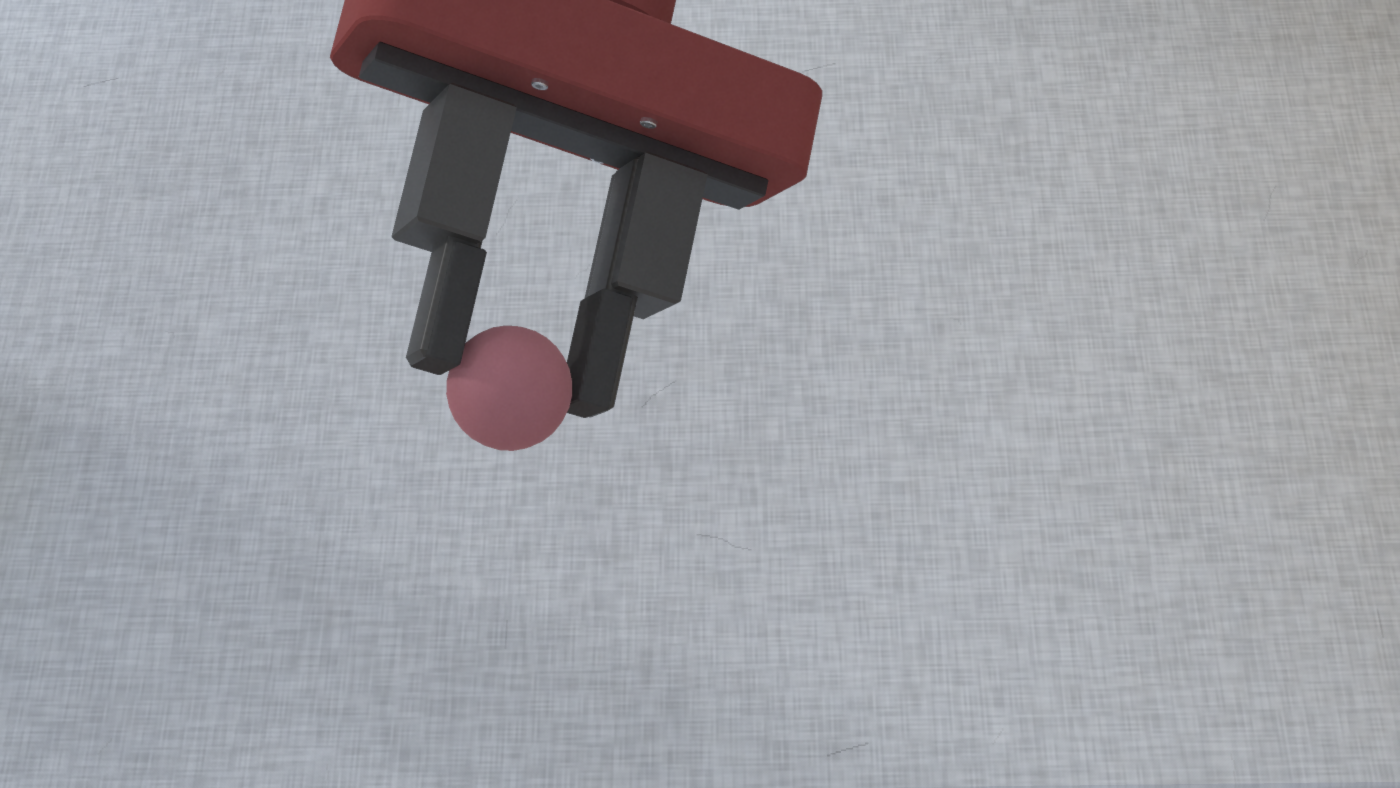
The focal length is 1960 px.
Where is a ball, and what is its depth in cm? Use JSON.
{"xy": [509, 388], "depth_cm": 54.0}
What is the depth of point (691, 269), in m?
0.805
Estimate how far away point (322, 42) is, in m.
0.879
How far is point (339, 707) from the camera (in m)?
0.706
